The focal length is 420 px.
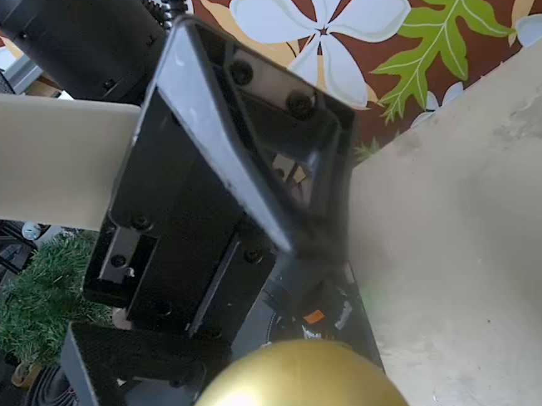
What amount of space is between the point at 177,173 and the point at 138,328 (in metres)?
0.069

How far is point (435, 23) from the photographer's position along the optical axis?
0.656m

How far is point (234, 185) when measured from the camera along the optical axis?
3.99 inches

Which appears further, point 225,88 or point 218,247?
point 218,247

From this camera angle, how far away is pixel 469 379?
38.4 centimetres

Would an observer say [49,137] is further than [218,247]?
No

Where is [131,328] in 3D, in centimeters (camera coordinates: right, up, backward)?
(-5.8, -5.0, -17.8)

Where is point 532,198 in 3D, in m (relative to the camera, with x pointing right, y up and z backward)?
(0.300, 0.003, -0.462)

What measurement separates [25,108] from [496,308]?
43.1cm

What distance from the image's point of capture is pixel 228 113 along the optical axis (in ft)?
0.360

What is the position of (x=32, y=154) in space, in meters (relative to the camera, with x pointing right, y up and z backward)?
(-0.075, 0.014, -0.141)

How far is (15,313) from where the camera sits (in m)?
0.799

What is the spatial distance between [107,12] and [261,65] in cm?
10.1

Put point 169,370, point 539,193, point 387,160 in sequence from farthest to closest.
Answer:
point 387,160
point 539,193
point 169,370

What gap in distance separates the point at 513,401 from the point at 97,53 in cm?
40.0

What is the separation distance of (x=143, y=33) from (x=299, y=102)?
0.104 metres

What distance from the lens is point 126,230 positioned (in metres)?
0.165

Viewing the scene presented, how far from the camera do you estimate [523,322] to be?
0.384 m

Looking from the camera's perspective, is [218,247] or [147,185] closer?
[147,185]

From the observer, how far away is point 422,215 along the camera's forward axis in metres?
0.551

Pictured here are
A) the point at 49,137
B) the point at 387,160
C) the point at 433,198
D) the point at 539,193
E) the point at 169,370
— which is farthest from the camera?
the point at 387,160

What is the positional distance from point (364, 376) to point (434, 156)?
22.75 inches

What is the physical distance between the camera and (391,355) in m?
0.451
